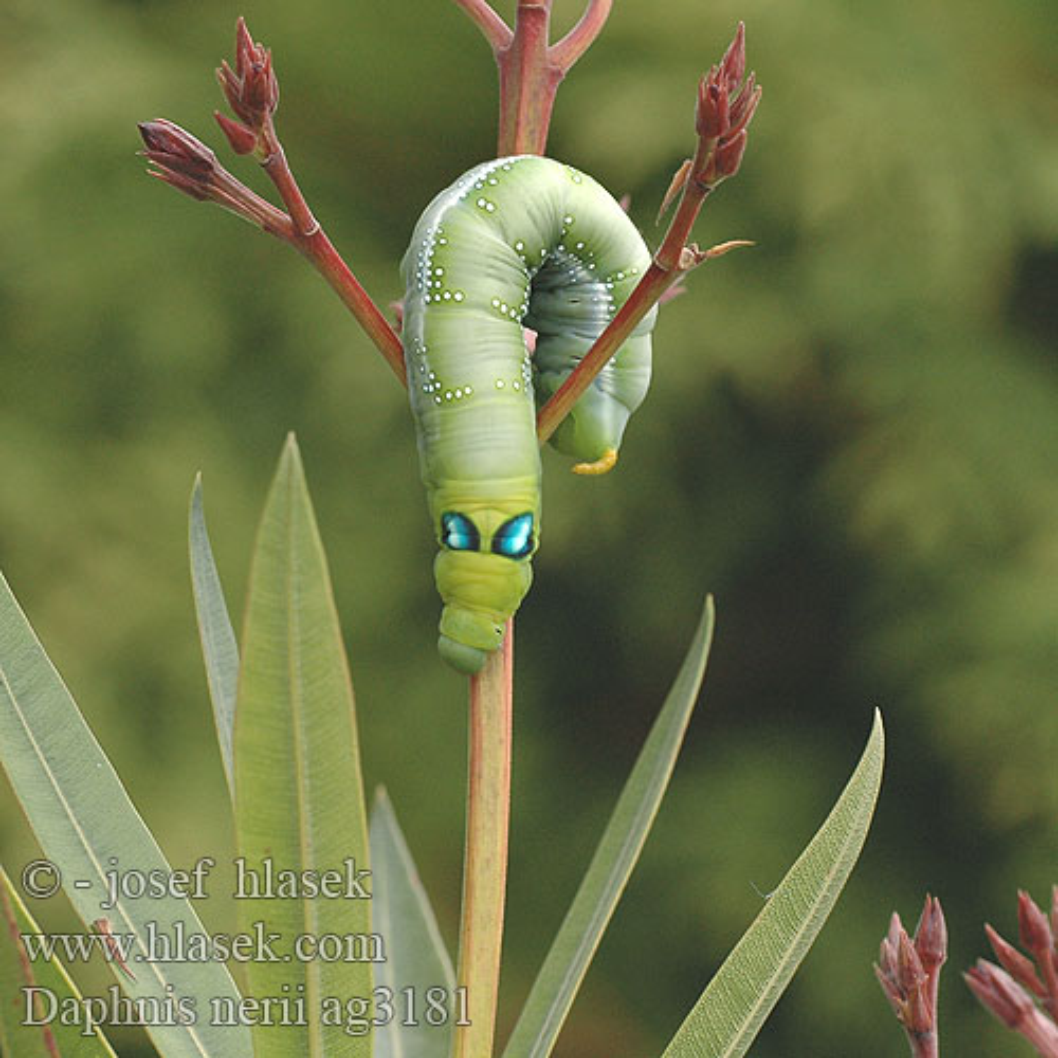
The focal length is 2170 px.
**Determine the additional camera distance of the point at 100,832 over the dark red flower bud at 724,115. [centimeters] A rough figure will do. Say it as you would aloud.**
Three centimetres

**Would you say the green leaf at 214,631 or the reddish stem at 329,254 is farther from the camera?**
The green leaf

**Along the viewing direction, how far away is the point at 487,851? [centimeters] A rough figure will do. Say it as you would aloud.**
Twenty-two centimetres

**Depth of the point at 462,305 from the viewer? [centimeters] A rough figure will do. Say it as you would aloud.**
Twenty-one centimetres

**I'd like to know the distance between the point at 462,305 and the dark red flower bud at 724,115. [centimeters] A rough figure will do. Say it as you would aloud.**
Three centimetres

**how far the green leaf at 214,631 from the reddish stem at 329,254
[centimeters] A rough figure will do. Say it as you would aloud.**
Six centimetres

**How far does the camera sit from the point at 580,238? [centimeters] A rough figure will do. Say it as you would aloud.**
Twenty-three centimetres

